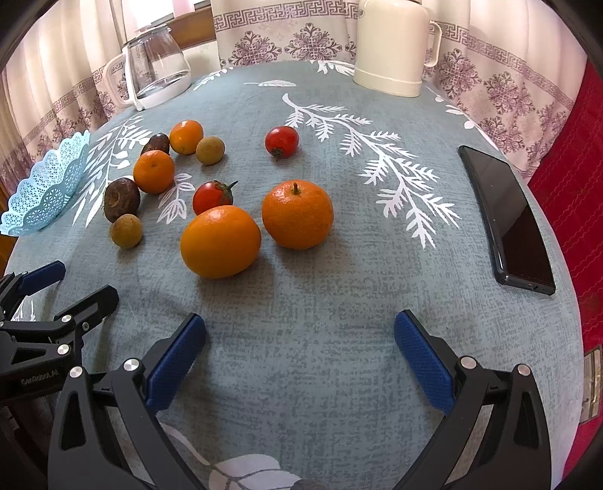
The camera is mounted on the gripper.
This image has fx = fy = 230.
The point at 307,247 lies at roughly thirteen centimetres from the camera.
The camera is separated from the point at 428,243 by thirteen centimetres.
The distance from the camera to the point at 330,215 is thirteen centimetres.
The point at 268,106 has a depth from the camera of twenty-five centimetres.
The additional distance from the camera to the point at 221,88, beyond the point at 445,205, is eighteen centimetres.
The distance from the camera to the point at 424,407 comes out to eight centimetres.
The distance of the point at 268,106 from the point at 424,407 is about thirty-three centimetres.
